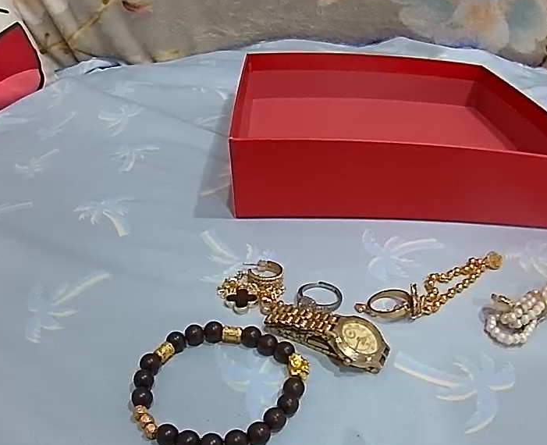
How far does the camera sit from the point at <488, 18> (mm)?
557 millimetres

what is distance of the point at <376, 222> to the camera
(Unit: mm)
274 millimetres

Which is at a greater distance from the camera, the point at <72, 167> or the point at <194, 340>?
the point at <72, 167>

The point at <482, 402> or the point at <303, 128>, farther from camera?
the point at <303, 128>

What is the depth value of the point at <87, 367> (mm)?
178 millimetres

